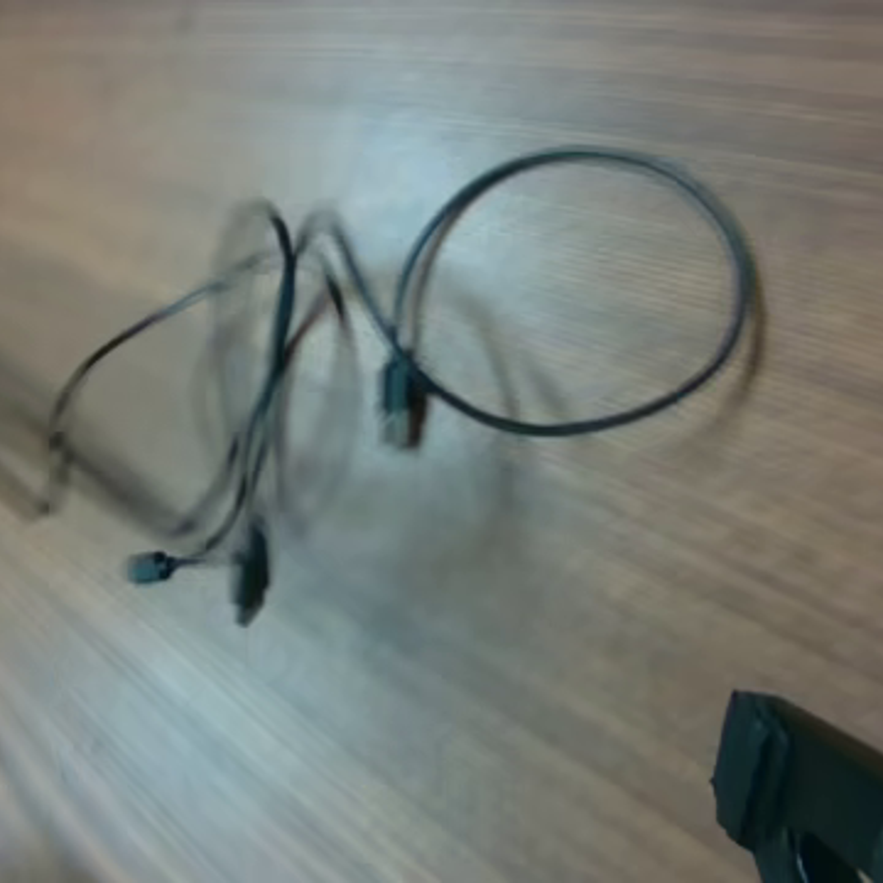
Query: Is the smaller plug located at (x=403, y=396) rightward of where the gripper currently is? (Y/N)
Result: Y
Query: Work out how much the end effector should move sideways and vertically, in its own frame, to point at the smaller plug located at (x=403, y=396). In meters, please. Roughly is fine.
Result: right 0.02 and down 0.04
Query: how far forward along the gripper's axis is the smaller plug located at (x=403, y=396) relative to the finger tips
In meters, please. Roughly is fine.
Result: 0.20
